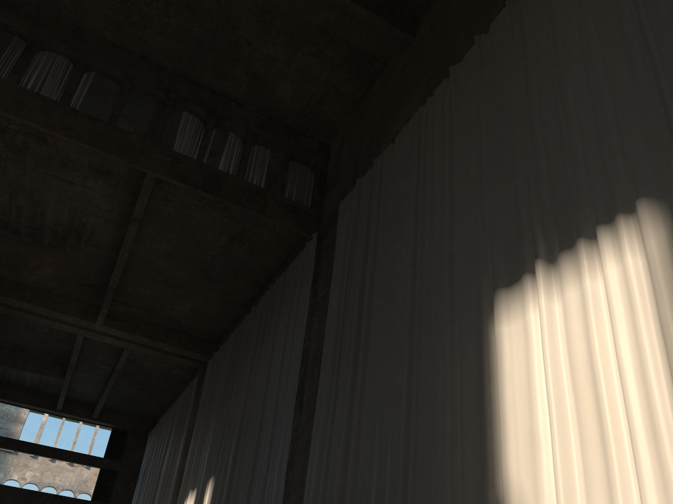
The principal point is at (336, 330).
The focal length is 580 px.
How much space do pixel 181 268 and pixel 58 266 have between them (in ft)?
11.2

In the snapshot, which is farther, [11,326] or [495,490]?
[11,326]

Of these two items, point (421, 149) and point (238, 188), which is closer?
point (421, 149)

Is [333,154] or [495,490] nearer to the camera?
[495,490]

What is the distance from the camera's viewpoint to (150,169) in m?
10.9

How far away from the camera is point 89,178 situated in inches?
478

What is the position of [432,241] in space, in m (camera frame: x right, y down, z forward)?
(1.22, -1.13, 7.34)

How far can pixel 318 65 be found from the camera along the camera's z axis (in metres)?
11.8

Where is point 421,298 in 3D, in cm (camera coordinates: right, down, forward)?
(105, -39, 712)

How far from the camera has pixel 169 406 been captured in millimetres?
23359

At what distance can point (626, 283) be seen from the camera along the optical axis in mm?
4359

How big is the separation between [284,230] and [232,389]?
416 centimetres

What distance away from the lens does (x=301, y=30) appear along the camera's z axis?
11.1 m

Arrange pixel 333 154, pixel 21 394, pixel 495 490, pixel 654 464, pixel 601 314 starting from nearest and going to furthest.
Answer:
1. pixel 654 464
2. pixel 601 314
3. pixel 495 490
4. pixel 333 154
5. pixel 21 394

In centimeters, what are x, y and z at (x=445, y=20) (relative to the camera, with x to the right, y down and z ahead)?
(181, -517, 963)

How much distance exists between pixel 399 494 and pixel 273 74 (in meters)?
9.46

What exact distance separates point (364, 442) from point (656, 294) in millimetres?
4104

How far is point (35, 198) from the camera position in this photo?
12.9 m

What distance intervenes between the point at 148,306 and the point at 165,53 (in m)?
7.20

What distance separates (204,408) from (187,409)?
2.59 meters

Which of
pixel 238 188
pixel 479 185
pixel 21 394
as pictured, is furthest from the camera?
pixel 21 394

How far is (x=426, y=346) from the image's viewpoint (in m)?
6.63

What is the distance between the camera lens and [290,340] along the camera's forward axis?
11143mm
